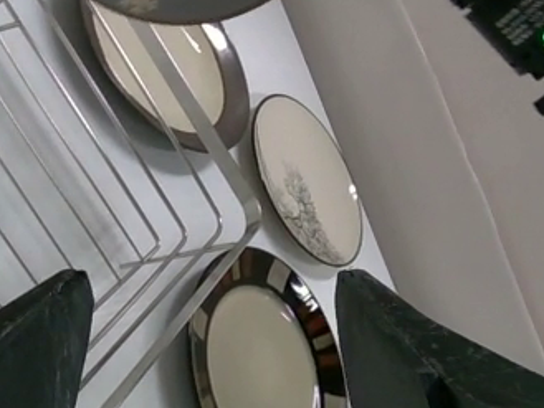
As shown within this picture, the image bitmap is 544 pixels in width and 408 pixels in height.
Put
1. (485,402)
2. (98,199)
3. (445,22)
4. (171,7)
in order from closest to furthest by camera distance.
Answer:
(485,402), (171,7), (98,199), (445,22)

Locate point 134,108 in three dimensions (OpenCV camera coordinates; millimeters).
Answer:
(-120, -83, 558)

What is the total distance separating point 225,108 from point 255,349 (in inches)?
9.83

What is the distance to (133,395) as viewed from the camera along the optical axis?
44.4 cm

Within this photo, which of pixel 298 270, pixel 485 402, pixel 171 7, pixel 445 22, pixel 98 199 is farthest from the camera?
pixel 445 22

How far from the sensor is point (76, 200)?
0.461 metres

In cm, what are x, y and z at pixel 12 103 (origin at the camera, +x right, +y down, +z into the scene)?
(-18.2, -7.1, 44.4)

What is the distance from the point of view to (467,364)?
8.9 centimetres

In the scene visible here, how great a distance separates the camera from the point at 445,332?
103mm

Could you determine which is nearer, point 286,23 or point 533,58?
point 533,58

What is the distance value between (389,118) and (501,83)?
0.154 m

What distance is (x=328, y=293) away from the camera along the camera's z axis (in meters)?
0.697

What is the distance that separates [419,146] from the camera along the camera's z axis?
35.53 inches

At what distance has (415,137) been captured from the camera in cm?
90.4

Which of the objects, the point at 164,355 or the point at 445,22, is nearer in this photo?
the point at 164,355

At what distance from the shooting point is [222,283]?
21.70 inches

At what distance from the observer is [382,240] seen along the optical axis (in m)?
0.939

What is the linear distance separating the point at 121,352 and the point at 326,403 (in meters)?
0.243

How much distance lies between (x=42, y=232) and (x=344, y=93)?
61.1 cm

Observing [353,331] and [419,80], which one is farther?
[419,80]

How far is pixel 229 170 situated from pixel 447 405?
402mm

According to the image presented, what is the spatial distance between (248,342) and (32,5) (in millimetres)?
330

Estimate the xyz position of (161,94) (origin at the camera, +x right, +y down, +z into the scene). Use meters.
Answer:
(-0.103, -0.101, 0.597)
